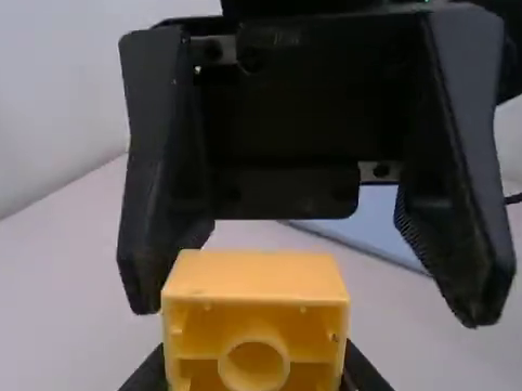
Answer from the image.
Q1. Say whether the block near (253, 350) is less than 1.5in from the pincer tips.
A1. yes

